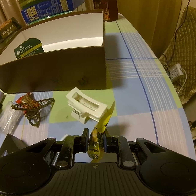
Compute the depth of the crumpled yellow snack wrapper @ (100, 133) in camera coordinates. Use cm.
11.3

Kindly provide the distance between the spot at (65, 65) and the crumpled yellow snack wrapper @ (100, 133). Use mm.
141

